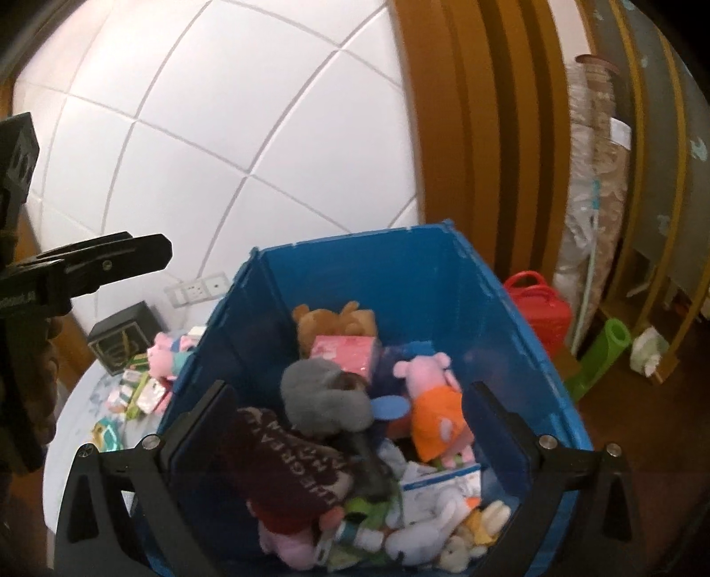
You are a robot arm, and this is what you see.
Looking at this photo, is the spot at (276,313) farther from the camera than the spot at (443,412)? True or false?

true

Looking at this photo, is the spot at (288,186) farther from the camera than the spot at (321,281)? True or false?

true

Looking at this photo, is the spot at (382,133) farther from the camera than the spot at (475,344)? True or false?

true

